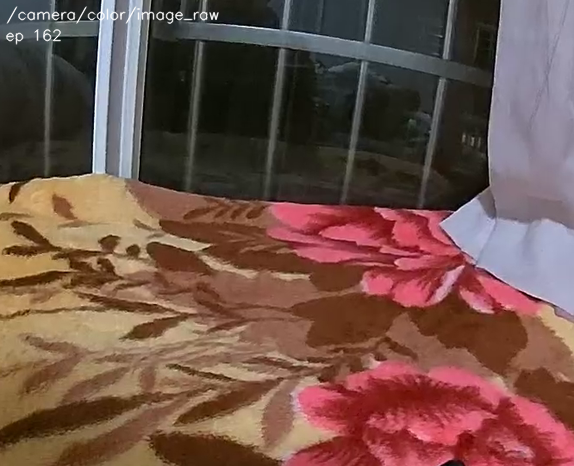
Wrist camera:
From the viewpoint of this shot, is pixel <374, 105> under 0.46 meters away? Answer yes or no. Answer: No.
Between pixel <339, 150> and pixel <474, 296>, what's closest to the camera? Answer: Pixel <474, 296>.
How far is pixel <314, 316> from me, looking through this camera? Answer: 0.427 meters.
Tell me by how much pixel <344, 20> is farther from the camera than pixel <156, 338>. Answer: 0.310 meters.
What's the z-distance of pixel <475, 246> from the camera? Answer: 0.563 meters.
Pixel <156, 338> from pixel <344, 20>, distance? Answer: 0.506 meters.
